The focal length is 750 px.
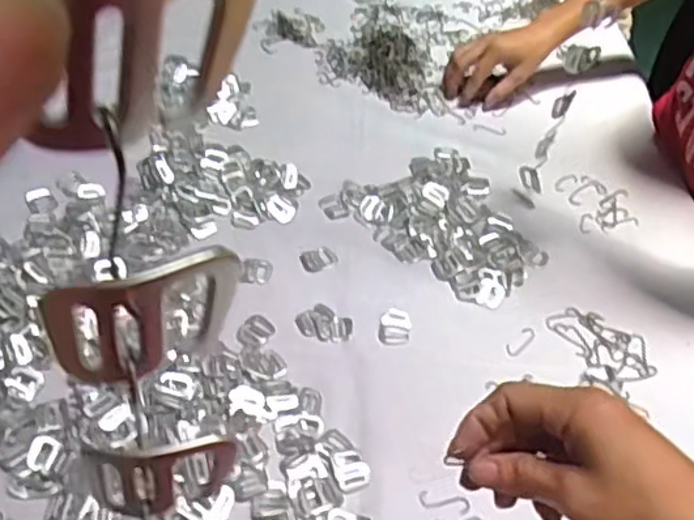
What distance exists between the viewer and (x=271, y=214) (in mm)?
771

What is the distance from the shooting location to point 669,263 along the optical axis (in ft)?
2.568

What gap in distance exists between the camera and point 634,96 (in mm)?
986

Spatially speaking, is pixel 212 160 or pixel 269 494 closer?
pixel 269 494

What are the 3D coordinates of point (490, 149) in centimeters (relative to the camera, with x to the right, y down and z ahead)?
(16.9, -13.0, 89.3)

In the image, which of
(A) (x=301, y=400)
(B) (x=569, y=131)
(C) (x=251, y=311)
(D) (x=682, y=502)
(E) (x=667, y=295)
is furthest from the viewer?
(B) (x=569, y=131)

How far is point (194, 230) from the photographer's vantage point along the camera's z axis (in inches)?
29.30

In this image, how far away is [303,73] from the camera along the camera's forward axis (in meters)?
0.974

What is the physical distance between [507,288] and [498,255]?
41mm

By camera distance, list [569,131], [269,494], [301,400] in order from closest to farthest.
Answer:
[269,494]
[301,400]
[569,131]

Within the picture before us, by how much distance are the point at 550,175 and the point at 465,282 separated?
21.8 centimetres

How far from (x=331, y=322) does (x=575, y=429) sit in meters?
0.371

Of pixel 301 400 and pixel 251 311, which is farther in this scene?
pixel 251 311

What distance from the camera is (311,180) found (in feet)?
2.671

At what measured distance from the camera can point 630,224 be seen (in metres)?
0.825

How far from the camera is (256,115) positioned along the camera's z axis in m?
0.895

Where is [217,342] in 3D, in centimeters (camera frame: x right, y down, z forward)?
(-11.2, 7.2, 64.3)

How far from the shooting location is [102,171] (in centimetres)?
79.2

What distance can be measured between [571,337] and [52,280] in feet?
1.578

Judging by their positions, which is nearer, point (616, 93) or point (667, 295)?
point (667, 295)

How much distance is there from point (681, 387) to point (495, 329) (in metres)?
0.165

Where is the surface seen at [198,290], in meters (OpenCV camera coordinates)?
(-0.136, 0.028, 0.681)

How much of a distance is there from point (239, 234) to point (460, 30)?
52.1 cm
